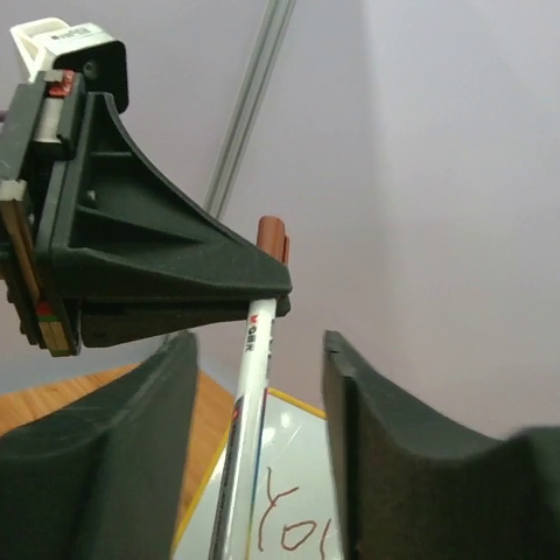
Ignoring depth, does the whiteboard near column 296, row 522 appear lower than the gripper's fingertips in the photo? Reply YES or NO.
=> YES.
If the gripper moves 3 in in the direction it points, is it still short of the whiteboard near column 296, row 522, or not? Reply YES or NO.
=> NO
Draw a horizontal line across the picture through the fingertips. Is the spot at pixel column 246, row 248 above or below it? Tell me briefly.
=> In the picture, the spot at pixel column 246, row 248 is above the fingertips.
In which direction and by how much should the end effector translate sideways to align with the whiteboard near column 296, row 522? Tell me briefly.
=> Roughly 0.8 in right.
